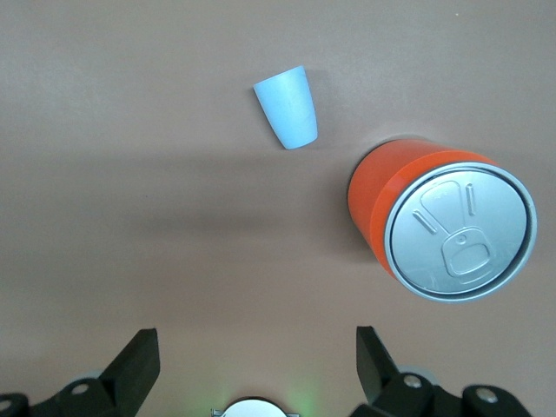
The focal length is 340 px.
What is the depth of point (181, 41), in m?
0.513
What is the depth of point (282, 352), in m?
0.661
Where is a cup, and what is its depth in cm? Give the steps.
Position in the image: (287, 106)
Edges: (277, 75), (305, 145)
Apparent size = √((305 − 277)² + (145 − 75)²) = 75 px
Real size ≈ 10.6 cm
Distance = focal length × real size / apparent size = 340 × 10.6 / 75 = 48.1 cm
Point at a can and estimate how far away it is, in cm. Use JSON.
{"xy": [439, 226], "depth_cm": 36.4}
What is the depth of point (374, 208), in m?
0.403
